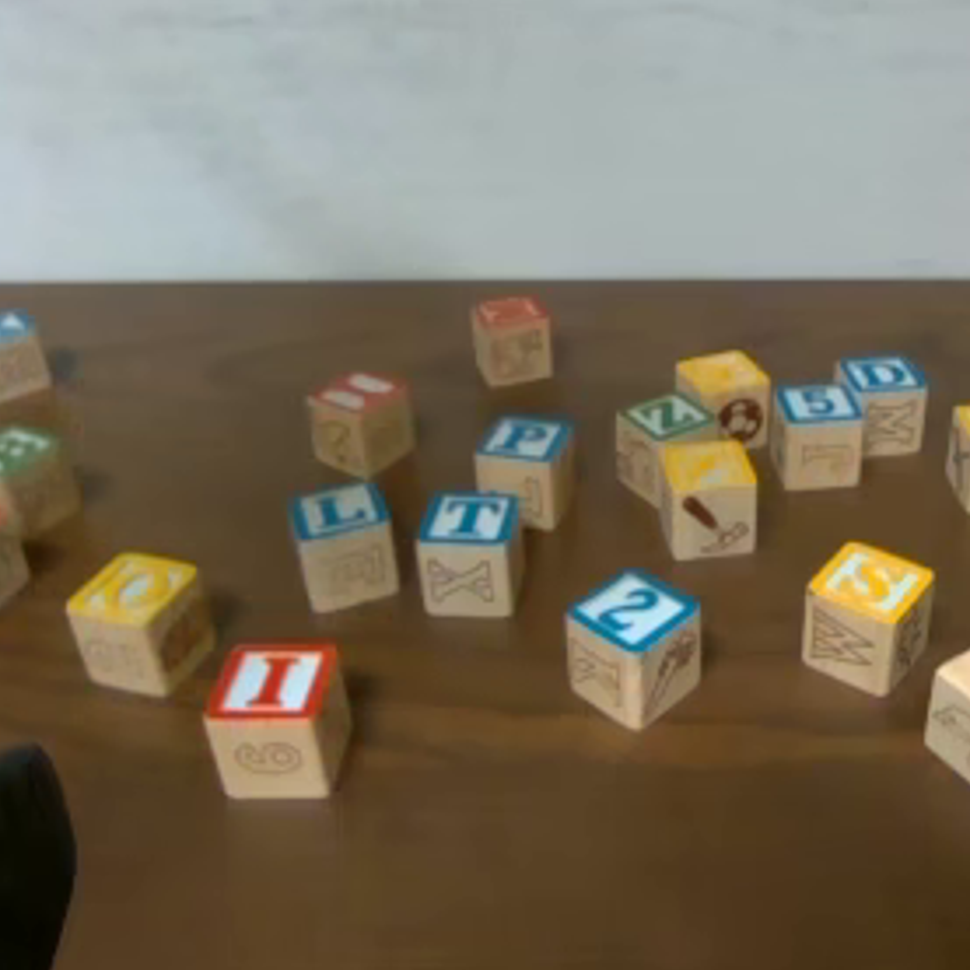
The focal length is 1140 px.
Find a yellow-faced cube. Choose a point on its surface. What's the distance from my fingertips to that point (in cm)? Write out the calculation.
Where the fingertips would meet: at (630, 852), depth ≈ 9.5 cm
Yellow-faced cube: at (141, 628), depth ≈ 33.7 cm
Forward = object depth − fingertip depth = 33.7 − 9.5 = 24.2 cm
Right of the fingertips ≈ -14.6 cm
Down from the fingertips ≈ 2.3 cm
Total distance = √(forward² + right² + down²) = √(24.2² + (-14.6)² + 2.3²) = 28.4 cm
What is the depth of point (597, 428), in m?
0.49
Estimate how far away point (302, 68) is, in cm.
57.7
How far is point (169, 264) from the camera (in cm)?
63.4
